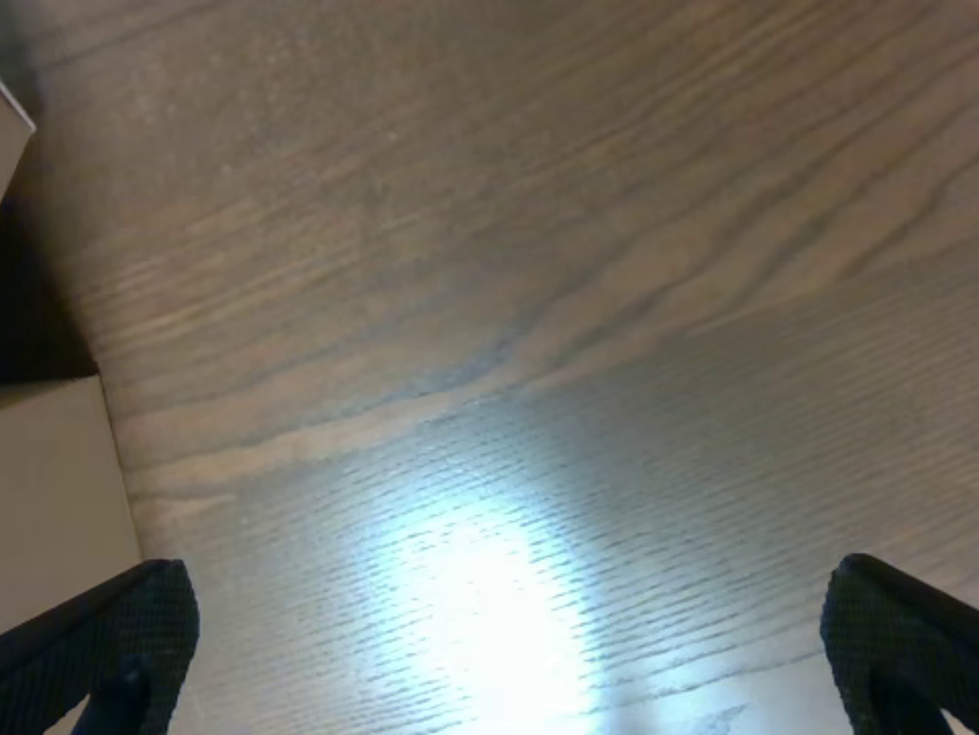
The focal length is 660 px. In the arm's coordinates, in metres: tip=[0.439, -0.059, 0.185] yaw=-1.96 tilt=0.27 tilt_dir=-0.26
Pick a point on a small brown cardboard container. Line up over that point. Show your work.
Small brown cardboard container: at (3, 476)
Spot straight below the gripper: (523, 371)
Gap right in the picture ≈ -0.187 m
Gap up in the picture ≈ -0.030 m
Picture right, in the arm's axes = (cos(yaw), sin(yaw)) = (cos(-1.96), sin(-1.96)) = (-0.379, -0.925)
Picture up, in the arm's axes = (-sin(yaw), cos(yaw)) = (0.925, -0.379)
Move = gap right × picture right + gap up × picture up = -0.187 × (-0.379, -0.925) + (-0.030) × (0.925, -0.379) = (0.043, 0.184) m
Goal = tip + move = (0.439, -0.059) + (0.043, 0.184) = (0.482, 0.125) m
Length of the move = √(0.043² + 0.184²) = 0.189 m
Lined up to begin with (within 0.02 m)? 0.189 ≥ 0.02, so no
